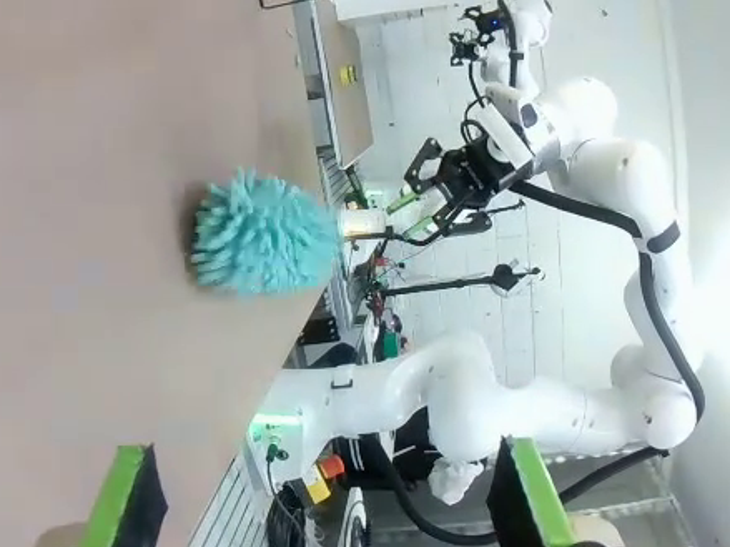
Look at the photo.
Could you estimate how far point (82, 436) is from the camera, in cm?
29 cm
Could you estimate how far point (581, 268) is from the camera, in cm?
359 cm
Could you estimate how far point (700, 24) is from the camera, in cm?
284 cm
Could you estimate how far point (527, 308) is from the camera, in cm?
369 cm
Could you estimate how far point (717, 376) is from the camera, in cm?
310 cm
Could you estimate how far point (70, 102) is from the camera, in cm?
31 cm
